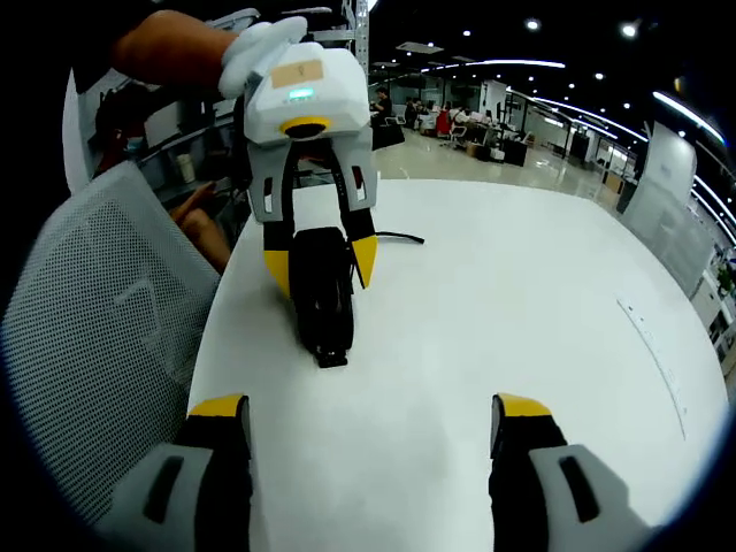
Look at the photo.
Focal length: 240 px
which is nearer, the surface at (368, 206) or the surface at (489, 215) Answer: The surface at (368, 206)
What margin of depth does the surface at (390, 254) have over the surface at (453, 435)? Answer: About 161 mm
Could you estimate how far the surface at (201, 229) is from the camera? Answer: About 765 mm
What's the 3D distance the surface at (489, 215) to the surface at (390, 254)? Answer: About 240 mm
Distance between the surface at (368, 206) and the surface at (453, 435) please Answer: About 182 mm
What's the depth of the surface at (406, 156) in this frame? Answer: About 3494 mm
